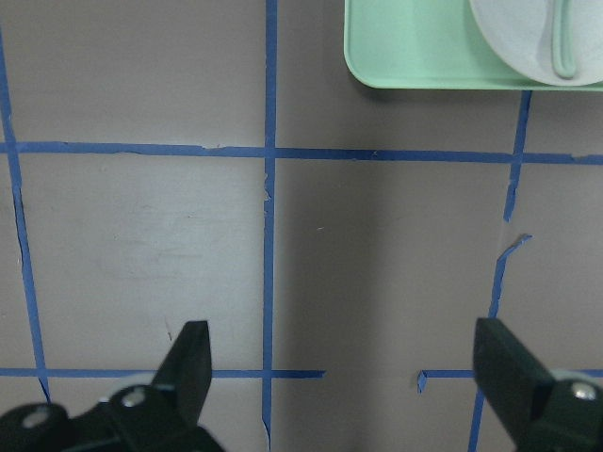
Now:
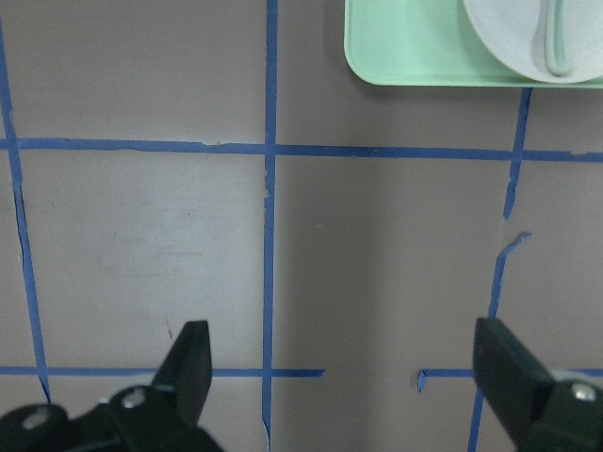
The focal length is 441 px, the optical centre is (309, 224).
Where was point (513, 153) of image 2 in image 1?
[513, 155]
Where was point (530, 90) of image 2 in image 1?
[531, 93]
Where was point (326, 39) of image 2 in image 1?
[326, 41]
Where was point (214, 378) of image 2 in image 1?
[214, 379]
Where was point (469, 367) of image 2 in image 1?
[470, 368]
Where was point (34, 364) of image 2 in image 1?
[34, 366]
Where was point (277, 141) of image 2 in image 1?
[277, 144]
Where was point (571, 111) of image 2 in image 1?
[572, 113]
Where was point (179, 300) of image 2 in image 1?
[179, 303]
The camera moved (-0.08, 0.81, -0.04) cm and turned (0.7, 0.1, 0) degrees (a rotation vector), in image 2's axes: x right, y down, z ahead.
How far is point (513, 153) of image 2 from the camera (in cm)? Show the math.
In image 1: (513, 155)
Lens distortion: small
With the camera's turn undone = (513, 155) rotated by (-0.7, -0.1, 0) degrees = (512, 161)
Disparity in y = 161 - 153 = 8 px, too small to triangulate
Depth ≈ 42.4 cm
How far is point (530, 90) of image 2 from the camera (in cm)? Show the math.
In image 1: (531, 93)
Lens distortion: small
With the camera's turn undone = (531, 93) rotated by (-0.7, -0.1, 0) degrees = (529, 99)
Disparity in y = 99 - 90 = 9 px, too small to triangulate
Depth ≈ 40.9 cm
